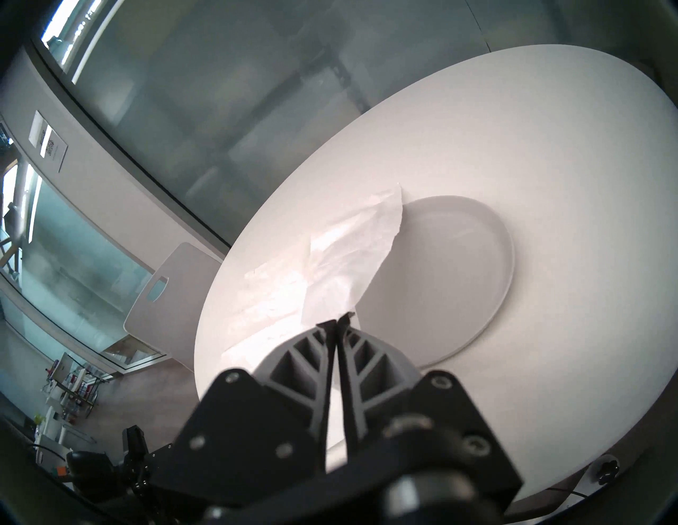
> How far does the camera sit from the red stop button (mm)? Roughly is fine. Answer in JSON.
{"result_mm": null}
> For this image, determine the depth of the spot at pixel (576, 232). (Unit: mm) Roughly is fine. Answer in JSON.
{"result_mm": 165}
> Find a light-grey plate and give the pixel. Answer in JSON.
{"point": [459, 274]}
